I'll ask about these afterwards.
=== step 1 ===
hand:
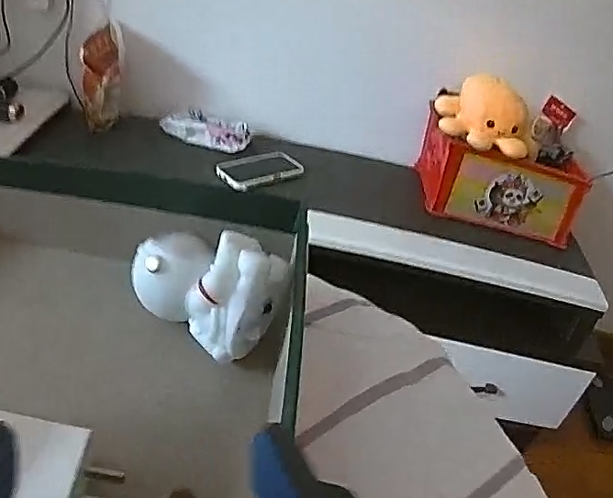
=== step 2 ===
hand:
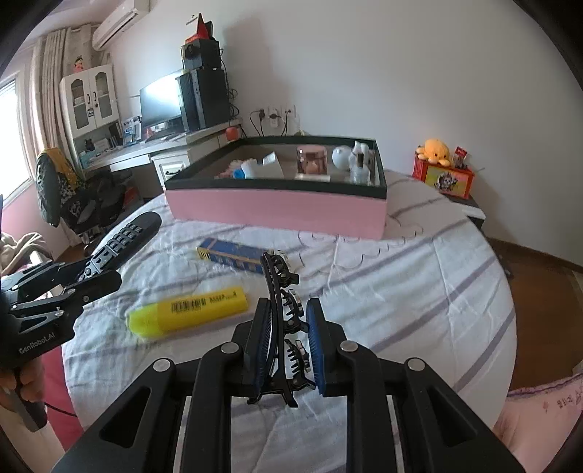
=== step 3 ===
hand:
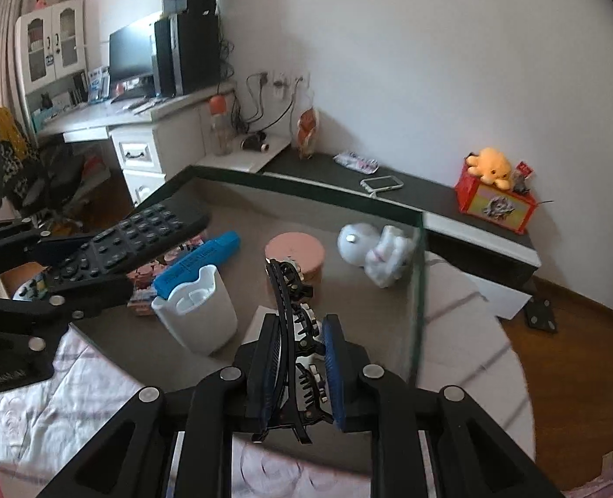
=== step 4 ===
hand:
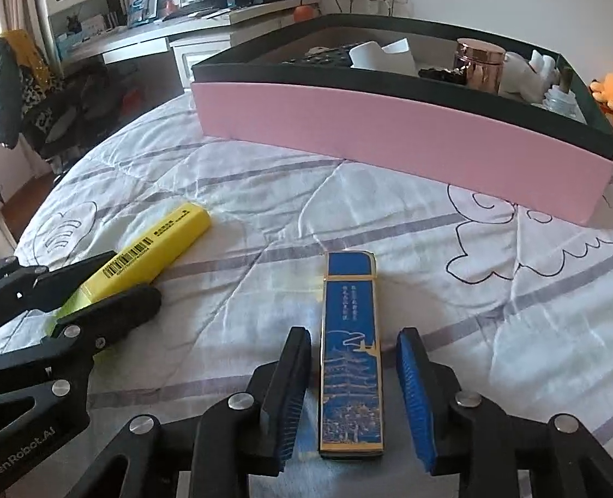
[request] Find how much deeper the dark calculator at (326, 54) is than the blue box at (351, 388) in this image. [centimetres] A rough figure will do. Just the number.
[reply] 16
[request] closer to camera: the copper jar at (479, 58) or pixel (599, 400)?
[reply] pixel (599, 400)
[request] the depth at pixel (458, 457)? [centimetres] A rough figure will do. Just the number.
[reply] 6
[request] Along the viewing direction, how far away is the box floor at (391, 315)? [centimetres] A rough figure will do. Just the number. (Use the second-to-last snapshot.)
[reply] 22
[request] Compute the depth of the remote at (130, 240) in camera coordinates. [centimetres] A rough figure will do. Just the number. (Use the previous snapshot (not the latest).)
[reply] 13
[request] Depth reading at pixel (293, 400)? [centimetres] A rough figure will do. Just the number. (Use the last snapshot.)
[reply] 9
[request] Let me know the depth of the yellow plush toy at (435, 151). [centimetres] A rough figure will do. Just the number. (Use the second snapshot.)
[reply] 86
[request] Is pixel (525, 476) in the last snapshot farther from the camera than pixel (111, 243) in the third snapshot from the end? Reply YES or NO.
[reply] NO
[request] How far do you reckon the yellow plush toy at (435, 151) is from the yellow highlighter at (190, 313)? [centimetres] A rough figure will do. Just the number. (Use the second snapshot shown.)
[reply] 120
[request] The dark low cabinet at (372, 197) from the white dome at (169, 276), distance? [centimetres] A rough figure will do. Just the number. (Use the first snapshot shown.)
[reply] 88
